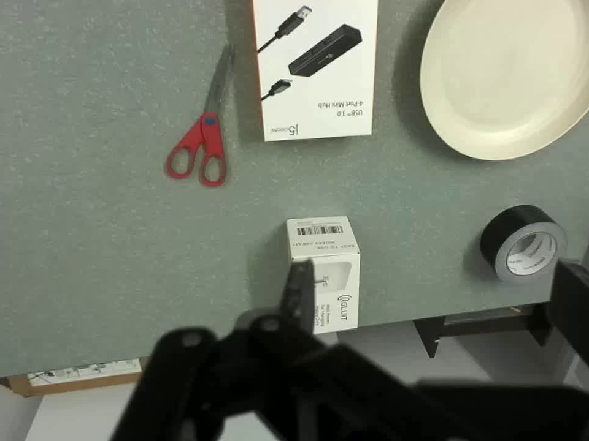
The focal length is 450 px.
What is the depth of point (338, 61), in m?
0.48
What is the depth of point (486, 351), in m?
1.30
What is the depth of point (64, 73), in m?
0.48
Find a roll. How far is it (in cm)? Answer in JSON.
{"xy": [531, 256], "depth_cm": 72.3}
